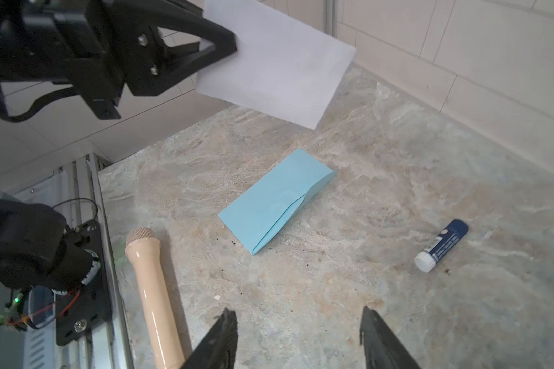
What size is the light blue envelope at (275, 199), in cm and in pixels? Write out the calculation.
Actual size ≈ 21.8 cm
Opposite edges: (234, 235), (320, 162)
Apparent size = sqrt((320 - 234)^2 + (235 - 162)^2) = 113 px
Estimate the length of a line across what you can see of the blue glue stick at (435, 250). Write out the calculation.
Actual size ≈ 10.1 cm
Opposite edges: (418, 268), (463, 221)
Apparent size = sqrt((463 - 418)^2 + (268 - 221)^2) = 65 px
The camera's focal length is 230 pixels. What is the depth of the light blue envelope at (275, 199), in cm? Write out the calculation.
Depth = focal length * actual size / apparent size = 230 * 21.8 / 113 = 44.4 cm
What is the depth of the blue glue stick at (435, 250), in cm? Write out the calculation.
Depth = focal length * actual size / apparent size = 230 * 10.1 / 65 = 35.7 cm
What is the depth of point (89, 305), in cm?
36.0
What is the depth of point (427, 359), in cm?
29.2
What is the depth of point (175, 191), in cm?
48.6
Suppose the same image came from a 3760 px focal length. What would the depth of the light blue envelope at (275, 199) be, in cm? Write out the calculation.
Depth = focal length * actual size / apparent size = 3760 * 21.8 / 113 = 725.4 cm
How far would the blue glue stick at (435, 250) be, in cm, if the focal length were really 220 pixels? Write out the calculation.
Depth = focal length * actual size / apparent size = 220 * 10.1 / 65 = 34.2 cm
